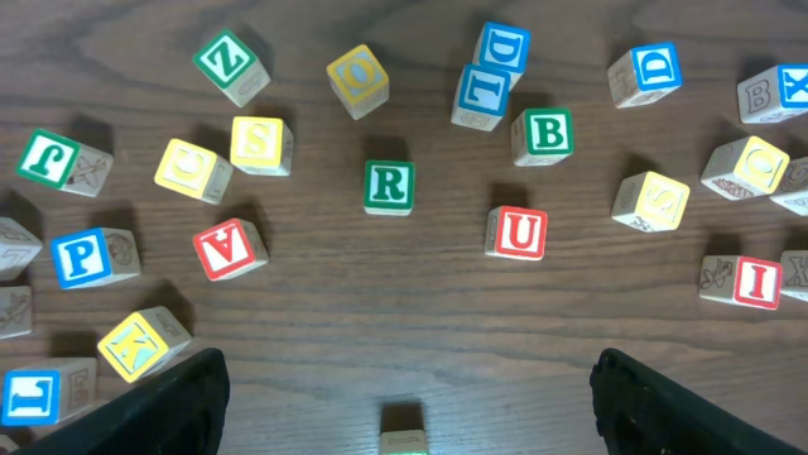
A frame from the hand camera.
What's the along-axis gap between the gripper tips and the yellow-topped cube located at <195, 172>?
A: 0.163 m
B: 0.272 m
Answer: A
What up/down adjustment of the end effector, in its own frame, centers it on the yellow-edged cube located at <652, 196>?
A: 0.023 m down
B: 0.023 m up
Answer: A
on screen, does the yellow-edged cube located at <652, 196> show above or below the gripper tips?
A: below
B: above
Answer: B
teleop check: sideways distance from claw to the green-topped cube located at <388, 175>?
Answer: 0.011 m left.
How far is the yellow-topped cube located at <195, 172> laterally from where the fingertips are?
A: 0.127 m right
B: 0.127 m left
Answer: B
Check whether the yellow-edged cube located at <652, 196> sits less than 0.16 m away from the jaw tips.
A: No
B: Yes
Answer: A
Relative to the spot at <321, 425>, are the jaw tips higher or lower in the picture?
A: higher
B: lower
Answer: A
